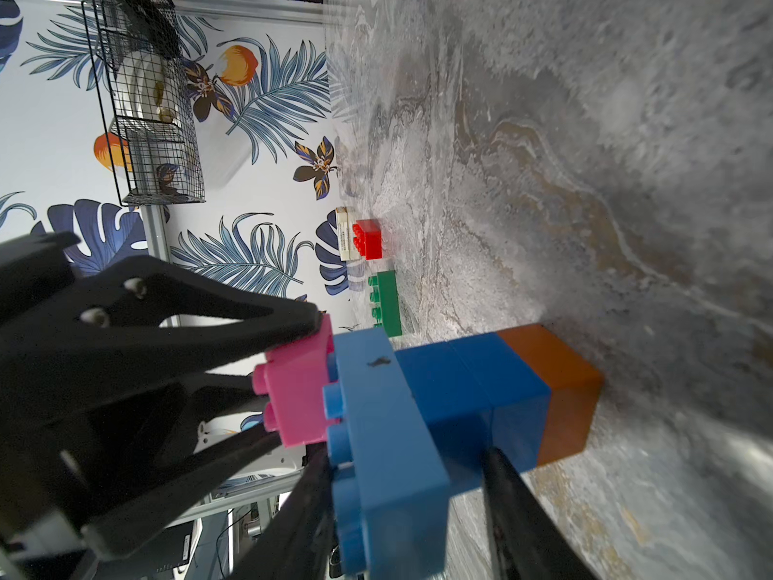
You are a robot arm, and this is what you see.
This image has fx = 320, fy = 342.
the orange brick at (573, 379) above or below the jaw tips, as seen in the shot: above
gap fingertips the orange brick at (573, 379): 5.3 cm
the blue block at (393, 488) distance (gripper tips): 3.4 cm
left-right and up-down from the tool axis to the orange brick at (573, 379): 4.7 cm right, then 2.1 cm up
